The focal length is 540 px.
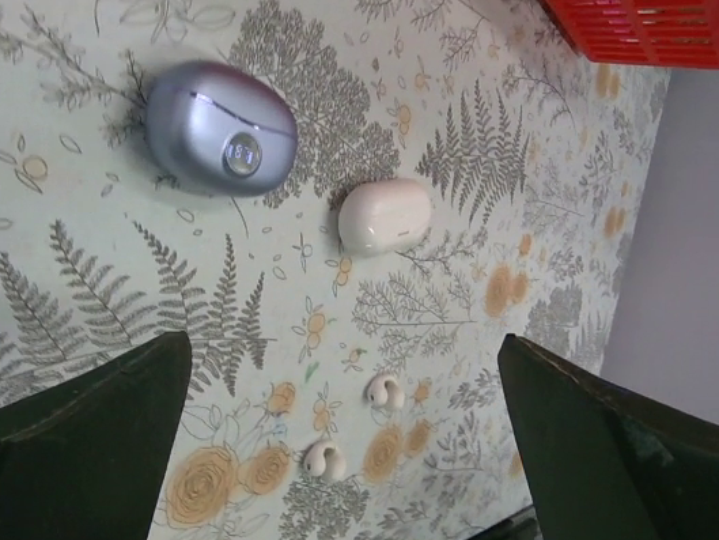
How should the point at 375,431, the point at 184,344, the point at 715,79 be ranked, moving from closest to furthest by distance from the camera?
the point at 184,344, the point at 375,431, the point at 715,79

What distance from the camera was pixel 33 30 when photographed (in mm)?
167

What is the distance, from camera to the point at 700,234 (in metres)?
0.72

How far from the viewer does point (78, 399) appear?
3.67 inches

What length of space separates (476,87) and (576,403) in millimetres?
309

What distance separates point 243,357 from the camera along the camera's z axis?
25.5 centimetres

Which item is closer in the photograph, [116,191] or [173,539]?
[116,191]

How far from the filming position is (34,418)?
0.08 m

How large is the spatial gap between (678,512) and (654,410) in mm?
26

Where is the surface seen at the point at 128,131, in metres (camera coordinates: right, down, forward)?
(-0.085, -0.051, 0.195)

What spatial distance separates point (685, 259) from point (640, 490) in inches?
29.95

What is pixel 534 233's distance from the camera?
0.49 meters

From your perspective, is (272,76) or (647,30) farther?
(647,30)

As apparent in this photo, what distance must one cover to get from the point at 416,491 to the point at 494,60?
0.32m

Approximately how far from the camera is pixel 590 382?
0.11 metres

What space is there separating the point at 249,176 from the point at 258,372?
10.4 cm

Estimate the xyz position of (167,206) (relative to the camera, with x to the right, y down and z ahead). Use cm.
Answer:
(-7.7, -2.6, 21.2)

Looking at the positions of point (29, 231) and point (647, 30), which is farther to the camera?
point (647, 30)

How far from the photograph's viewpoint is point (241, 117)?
7.82 inches

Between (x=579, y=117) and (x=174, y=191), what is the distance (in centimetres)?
43.0

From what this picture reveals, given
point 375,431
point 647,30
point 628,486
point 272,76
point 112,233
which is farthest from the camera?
point 647,30

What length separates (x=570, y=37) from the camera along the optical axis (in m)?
0.47

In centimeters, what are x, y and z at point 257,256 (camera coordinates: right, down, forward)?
(-4.8, -0.6, 25.1)
